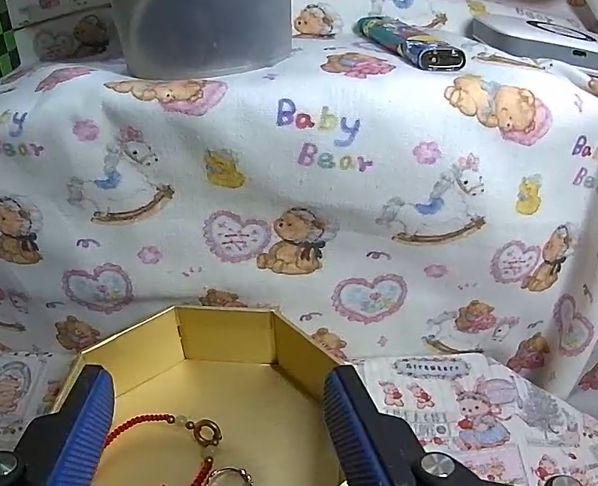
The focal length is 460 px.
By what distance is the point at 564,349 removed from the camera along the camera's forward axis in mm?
221

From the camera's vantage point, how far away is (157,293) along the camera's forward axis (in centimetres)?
21.1

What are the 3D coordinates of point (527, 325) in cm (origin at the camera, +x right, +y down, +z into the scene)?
(13.1, 4.5, 23.4)

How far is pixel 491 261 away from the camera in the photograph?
0.20m

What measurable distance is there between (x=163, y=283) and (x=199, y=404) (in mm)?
61

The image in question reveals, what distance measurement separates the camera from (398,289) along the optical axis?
8.62 inches

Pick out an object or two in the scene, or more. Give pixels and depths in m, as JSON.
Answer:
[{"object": "gold hexagonal box", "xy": [220, 343], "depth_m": 0.222}]

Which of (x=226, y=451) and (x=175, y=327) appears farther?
(x=175, y=327)

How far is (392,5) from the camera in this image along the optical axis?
237 millimetres

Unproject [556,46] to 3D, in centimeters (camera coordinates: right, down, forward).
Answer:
(13.1, -9.5, 18.7)

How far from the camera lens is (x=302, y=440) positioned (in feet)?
0.63

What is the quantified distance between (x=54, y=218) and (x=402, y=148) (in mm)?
151

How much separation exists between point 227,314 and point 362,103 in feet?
0.37

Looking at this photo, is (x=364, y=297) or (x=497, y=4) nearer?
(x=364, y=297)

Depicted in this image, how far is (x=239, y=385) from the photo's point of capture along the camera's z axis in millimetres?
219

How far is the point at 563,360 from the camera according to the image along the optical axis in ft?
0.73

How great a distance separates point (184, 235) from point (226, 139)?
0.169ft

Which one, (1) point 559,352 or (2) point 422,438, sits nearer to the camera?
(2) point 422,438
